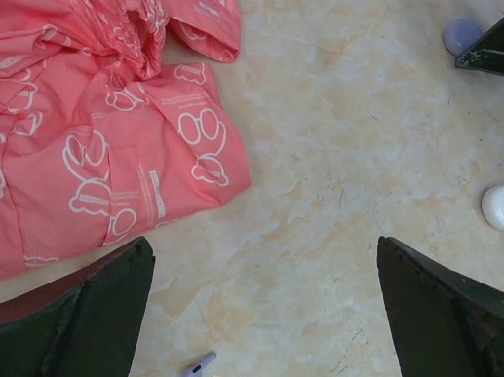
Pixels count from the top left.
1. Where is the white disc at (503, 207) left-right relative to the gripper fingers, and how far in mm?
right: 248 millimetres
2. Side offset from my fingertips to the pale purple earbud at (197, 368) in mm?
left: 54 millimetres
3. How much space is there between your fingertips and the pink sheet at (63, 139) in mm?
187 millimetres
4. how far forward along the tool axis is the pale purple earbud at (197, 368) relative to the finger tips
(Unit: mm)
10 millimetres
5. In the approach direction, what's the distance between the fingertips and the white disc at (503, 207) in mm?
168 millimetres
